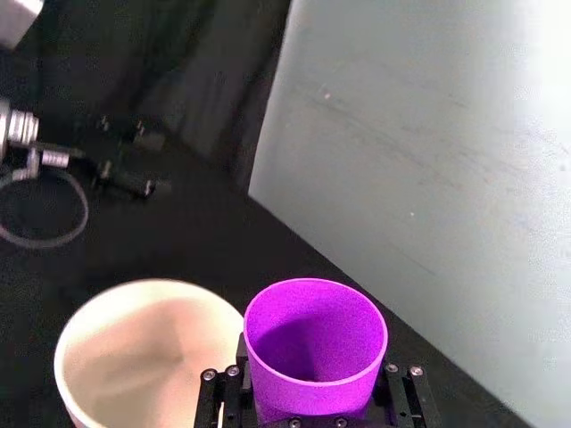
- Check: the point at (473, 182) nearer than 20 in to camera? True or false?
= False.
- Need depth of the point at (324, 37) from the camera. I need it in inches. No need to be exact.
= 33
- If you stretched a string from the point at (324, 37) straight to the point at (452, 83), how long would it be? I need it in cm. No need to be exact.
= 33
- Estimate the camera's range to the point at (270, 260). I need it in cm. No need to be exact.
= 50
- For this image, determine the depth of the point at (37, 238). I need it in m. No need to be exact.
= 0.39
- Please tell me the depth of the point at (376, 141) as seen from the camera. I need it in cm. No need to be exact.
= 78
